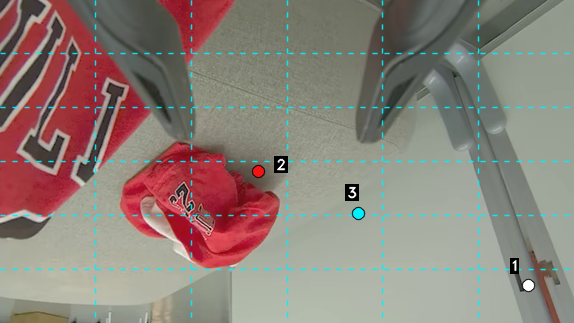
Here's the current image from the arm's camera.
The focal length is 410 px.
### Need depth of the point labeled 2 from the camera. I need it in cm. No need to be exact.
51cm

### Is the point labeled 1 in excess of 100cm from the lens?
no

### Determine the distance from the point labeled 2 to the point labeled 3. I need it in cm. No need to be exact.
50cm

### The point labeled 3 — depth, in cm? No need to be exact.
96cm

